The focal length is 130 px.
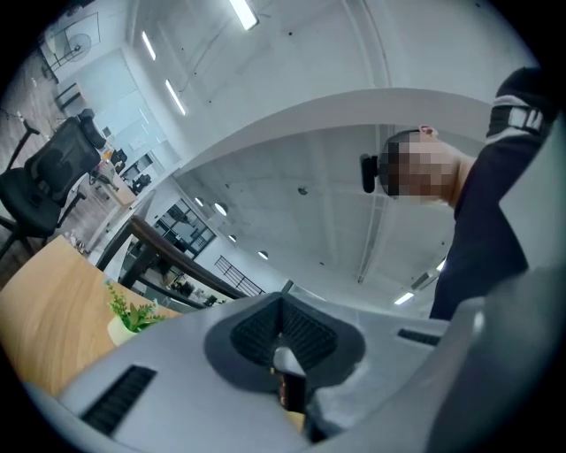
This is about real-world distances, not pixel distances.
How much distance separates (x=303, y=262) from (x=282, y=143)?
14.430 ft

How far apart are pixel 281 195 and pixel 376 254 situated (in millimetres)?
3024

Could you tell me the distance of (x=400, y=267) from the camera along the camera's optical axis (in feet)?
9.360

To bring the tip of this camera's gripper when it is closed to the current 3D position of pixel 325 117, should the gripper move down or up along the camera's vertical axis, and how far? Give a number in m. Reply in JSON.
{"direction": "up", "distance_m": 0.802}

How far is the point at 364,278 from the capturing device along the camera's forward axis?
4.127 m

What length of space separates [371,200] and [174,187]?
286.86 inches

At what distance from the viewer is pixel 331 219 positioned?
10.618ft

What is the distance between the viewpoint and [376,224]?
2484 mm

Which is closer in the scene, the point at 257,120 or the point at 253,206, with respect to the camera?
the point at 257,120

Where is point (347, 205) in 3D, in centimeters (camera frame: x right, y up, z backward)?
(140.4, 43.8, -266.6)

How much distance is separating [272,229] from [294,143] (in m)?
3.361

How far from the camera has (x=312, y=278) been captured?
5022mm

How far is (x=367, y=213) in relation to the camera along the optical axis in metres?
2.470

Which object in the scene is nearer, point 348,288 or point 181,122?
point 181,122

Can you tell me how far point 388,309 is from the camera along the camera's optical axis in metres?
3.607

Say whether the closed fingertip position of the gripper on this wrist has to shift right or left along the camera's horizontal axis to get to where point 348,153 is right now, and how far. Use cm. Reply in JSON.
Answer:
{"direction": "right", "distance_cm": 110.0}

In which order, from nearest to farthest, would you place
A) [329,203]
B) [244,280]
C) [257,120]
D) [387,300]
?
[257,120] → [329,203] → [387,300] → [244,280]

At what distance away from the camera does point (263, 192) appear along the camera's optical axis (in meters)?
3.920

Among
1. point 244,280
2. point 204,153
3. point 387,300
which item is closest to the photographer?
point 204,153

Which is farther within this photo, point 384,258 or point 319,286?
point 319,286

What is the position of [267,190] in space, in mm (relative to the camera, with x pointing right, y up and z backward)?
(-401, 1023, -3747)

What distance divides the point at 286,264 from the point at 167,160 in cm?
595.7

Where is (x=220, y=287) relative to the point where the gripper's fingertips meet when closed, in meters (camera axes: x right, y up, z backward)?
(-0.432, -0.379, -0.725)

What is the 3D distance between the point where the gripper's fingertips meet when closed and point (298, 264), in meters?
5.549

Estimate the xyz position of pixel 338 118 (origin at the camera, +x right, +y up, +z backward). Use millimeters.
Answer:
(376, 717, -701)

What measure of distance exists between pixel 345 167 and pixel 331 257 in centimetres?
320.3

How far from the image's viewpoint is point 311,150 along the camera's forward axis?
225.0cm
